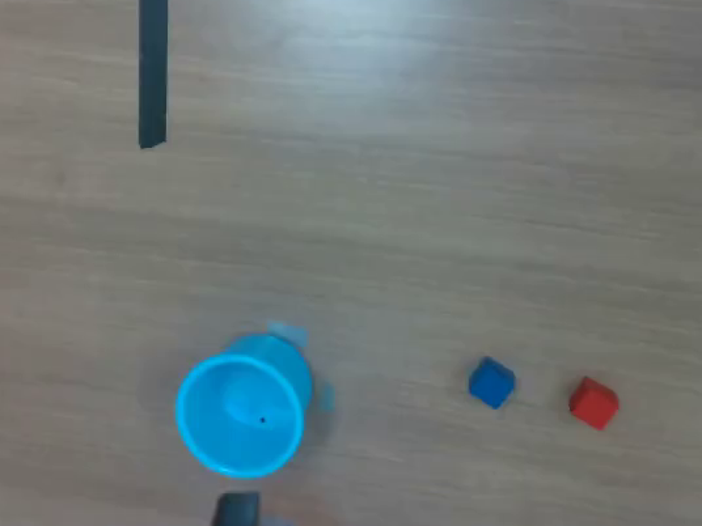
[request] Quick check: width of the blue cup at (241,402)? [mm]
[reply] 110
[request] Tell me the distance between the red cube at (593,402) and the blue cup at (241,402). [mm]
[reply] 280
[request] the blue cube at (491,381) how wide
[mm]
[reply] 32
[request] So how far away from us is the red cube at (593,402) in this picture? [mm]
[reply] 595
